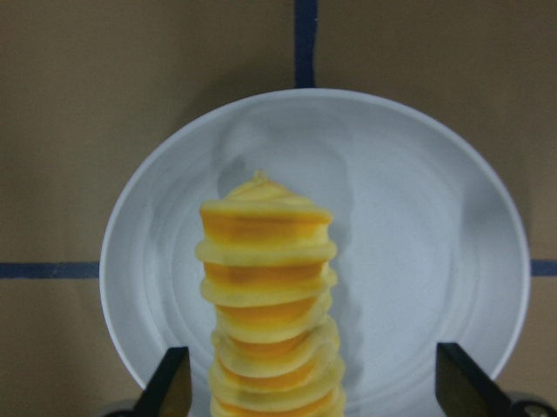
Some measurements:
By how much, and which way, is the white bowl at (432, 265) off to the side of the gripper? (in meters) The arm's lateral step to align the jaws with the white bowl at (432, 265) is 0.066 m to the right.
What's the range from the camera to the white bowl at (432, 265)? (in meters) The white bowl at (432, 265) sits 0.208 m from the camera.
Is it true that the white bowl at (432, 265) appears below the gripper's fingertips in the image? No.
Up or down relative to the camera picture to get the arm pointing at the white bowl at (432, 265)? To face the white bowl at (432, 265) head-on, the arm should shift in its camera frame up.
